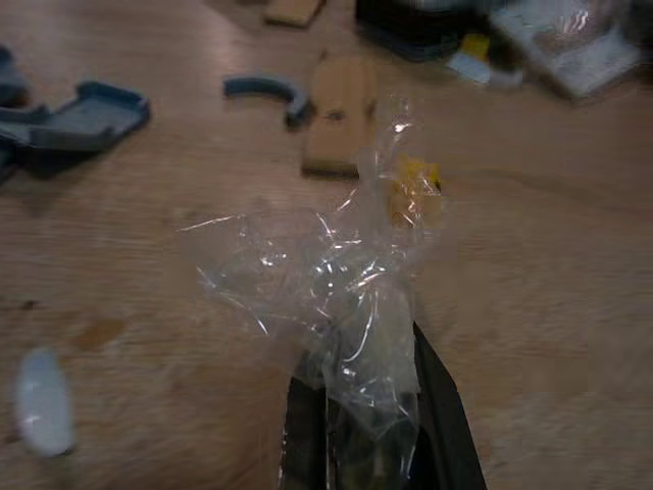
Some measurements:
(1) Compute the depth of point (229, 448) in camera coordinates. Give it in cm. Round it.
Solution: 13 centimeters.
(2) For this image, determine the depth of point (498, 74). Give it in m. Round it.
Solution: 0.33 meters.
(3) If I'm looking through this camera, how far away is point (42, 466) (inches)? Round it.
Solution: 5 inches.
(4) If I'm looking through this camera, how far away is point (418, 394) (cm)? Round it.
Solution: 7 centimeters.
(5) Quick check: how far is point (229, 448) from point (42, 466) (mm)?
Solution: 56 millimeters.
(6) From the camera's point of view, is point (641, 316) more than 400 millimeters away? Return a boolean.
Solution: False
